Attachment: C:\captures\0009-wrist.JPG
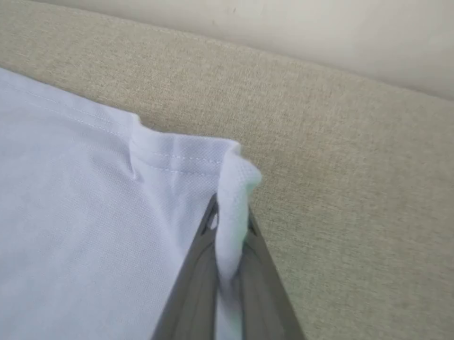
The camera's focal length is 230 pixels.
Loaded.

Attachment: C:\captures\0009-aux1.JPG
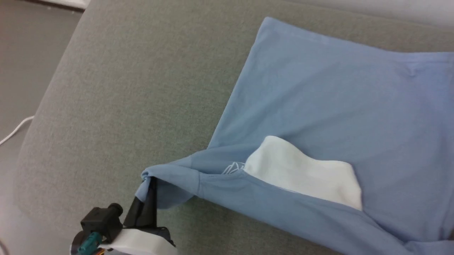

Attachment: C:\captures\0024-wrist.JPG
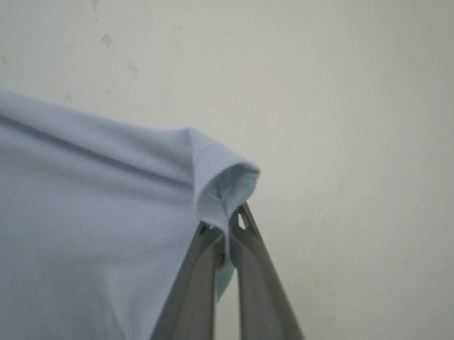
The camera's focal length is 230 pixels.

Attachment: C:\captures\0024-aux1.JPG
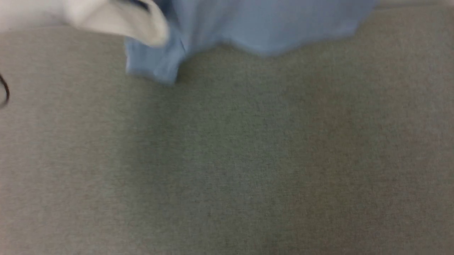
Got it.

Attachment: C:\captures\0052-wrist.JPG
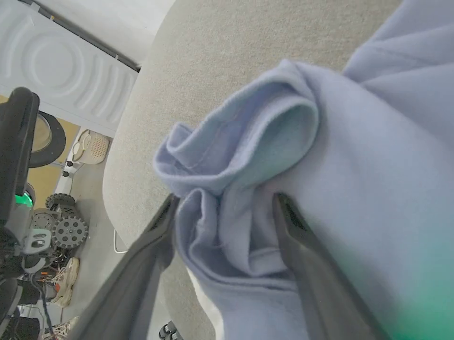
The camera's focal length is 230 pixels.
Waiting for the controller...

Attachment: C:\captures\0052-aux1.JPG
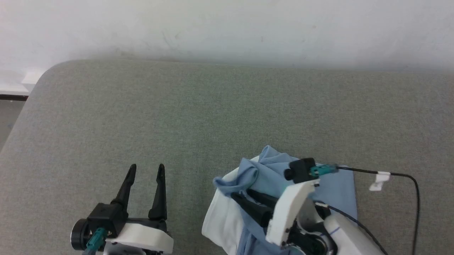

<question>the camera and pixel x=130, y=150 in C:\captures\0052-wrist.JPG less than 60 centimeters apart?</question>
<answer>yes</answer>
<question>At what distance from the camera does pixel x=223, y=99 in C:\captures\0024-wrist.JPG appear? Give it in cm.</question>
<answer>approximately 32.1 centimeters</answer>
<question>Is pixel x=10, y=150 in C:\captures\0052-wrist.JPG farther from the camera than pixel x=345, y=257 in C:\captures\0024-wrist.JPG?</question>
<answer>no</answer>
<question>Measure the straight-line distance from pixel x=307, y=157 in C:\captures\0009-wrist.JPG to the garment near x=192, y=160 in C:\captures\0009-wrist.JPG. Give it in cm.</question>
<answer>approximately 8.0 centimeters</answer>
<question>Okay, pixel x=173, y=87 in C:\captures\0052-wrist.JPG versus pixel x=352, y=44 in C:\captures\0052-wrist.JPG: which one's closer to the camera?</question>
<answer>pixel x=352, y=44 in C:\captures\0052-wrist.JPG</answer>
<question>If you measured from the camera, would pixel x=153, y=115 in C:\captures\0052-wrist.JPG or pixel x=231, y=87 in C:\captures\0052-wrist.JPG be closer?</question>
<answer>pixel x=231, y=87 in C:\captures\0052-wrist.JPG</answer>
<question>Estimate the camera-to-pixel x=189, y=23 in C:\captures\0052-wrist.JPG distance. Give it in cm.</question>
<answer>approximately 30.3 centimeters</answer>
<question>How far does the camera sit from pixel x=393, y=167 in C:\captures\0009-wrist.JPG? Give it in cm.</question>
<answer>approximately 16.2 centimeters</answer>
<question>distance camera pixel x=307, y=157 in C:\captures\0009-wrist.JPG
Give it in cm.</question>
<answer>approximately 16.3 centimeters</answer>
